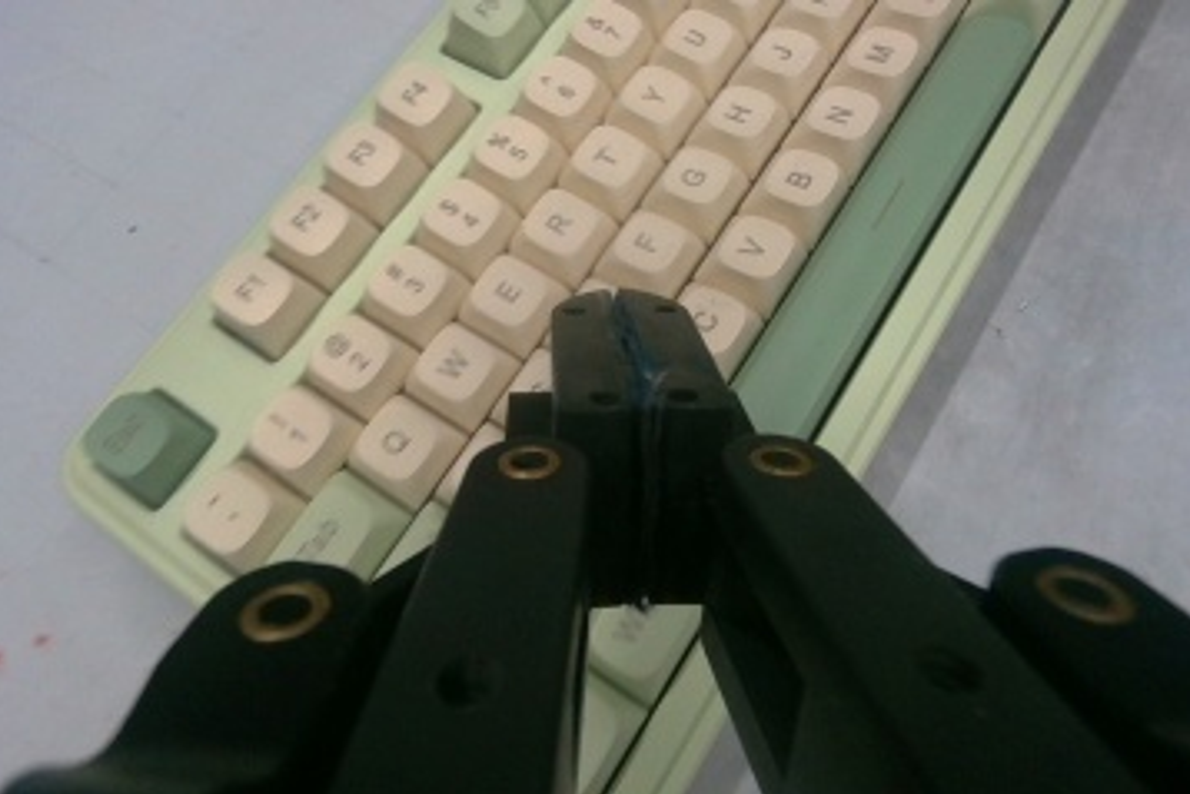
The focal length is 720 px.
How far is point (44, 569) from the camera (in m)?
0.176
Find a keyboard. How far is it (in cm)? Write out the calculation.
Pixel: (420, 284)
Opposite edges: (153, 346), (1039, 152)
Size in pixels = sqrt((1039 - 153)^2 + (346 - 152)^2) = 907 px
True size ≈ 19.7 cm
Distance = focal length * true size / size in pixels = 720 * 19.7 / 907 = 15.6 cm
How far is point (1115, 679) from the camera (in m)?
0.054
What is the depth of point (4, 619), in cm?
17.2
